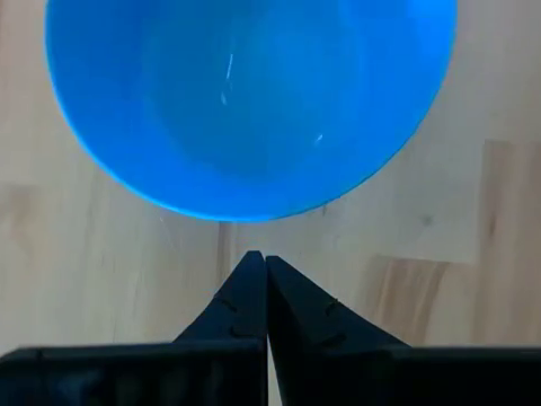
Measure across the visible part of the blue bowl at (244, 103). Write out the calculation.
Real size ≈ 10.4 cm
Edge pixels: (63, 110), (426, 110)
Size in the image = 426 - 63 = 363 px
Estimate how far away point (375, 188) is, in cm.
14.5
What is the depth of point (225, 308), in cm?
7.1
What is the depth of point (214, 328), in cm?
6.3
